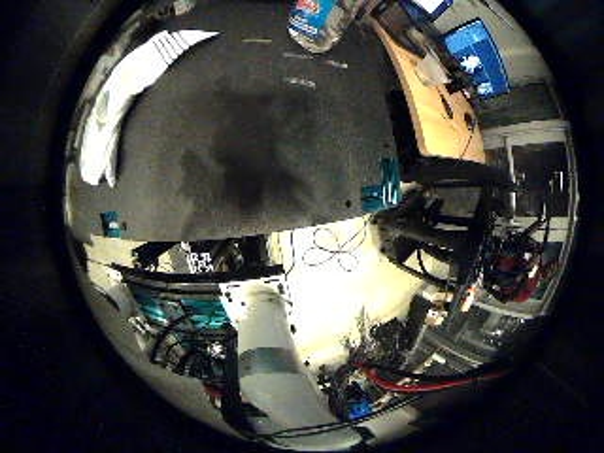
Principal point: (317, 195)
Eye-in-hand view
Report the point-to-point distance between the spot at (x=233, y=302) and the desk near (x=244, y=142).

Around 29.4 cm.

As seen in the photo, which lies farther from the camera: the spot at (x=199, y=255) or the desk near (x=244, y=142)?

The spot at (x=199, y=255).

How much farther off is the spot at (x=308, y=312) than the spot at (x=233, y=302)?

Around 84.4 cm.

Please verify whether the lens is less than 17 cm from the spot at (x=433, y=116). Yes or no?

No.

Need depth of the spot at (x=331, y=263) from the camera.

Around 111.6 cm.

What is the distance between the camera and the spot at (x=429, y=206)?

Around 121.0 cm.

